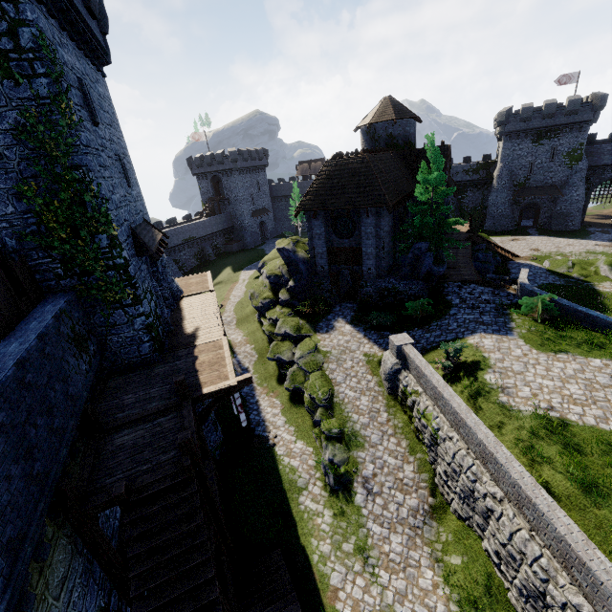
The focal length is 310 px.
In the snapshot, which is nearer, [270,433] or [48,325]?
[48,325]

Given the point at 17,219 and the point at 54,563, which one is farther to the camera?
the point at 17,219

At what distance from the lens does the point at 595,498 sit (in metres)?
8.22

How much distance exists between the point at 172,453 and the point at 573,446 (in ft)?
41.0

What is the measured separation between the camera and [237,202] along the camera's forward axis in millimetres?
57125

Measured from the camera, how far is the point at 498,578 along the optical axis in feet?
31.0

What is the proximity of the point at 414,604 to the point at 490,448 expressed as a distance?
18.7 feet

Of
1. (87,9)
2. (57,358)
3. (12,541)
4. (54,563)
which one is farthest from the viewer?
(87,9)

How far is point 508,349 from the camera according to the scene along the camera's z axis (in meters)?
14.4

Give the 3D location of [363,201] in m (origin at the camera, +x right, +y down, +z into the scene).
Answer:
(3.92, -7.10, 20.73)

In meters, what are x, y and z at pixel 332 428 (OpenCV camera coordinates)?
(1.33, 6.21, 15.48)

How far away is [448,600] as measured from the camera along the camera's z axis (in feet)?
32.5

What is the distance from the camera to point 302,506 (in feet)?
43.8

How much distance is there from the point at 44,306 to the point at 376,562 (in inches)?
590

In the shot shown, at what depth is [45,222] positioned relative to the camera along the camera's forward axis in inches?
433

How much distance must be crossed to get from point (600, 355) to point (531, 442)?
6.54 m

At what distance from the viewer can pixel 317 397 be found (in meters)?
17.1

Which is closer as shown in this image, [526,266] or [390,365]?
[390,365]

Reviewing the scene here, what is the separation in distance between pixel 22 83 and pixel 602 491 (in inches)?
812

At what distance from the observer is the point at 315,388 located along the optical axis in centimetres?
1759

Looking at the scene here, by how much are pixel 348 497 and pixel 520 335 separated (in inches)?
449

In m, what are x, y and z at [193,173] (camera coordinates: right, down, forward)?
(-21.33, -25.14, 58.09)

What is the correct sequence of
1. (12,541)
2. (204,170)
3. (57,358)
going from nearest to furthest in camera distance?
(12,541)
(57,358)
(204,170)
